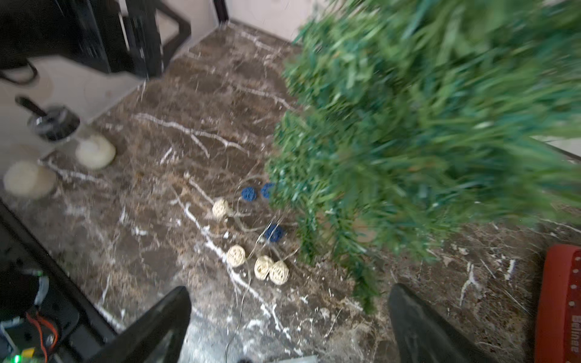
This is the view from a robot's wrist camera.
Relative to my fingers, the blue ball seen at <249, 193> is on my left.
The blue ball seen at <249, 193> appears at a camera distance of thirty-nine centimetres.
